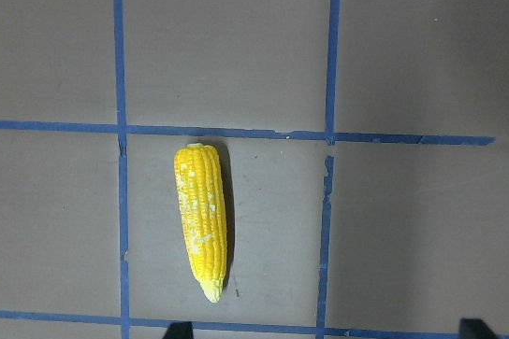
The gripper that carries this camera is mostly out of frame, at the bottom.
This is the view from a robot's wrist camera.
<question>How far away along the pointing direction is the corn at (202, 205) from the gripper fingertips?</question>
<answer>Roughly 29.8 centimetres ahead of the tips.</answer>
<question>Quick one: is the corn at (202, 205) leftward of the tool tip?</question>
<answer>yep</answer>
